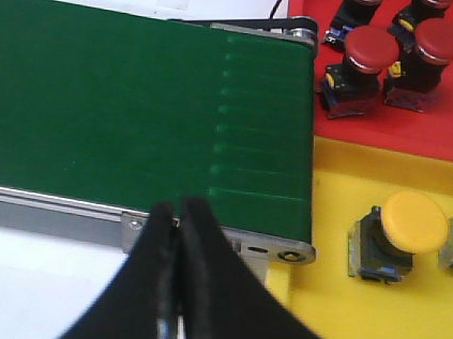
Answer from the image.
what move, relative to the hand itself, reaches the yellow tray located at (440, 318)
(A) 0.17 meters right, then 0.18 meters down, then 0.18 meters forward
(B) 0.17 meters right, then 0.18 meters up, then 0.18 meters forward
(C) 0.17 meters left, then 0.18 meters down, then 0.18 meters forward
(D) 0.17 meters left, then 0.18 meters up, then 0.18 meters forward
(A) 0.17 meters right, then 0.18 meters down, then 0.18 meters forward
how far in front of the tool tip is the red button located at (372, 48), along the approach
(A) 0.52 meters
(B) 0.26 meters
(B) 0.26 meters
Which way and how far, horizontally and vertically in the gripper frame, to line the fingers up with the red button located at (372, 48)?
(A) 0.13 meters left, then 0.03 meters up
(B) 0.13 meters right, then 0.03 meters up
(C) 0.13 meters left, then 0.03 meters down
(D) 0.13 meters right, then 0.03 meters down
(D) 0.13 meters right, then 0.03 meters down
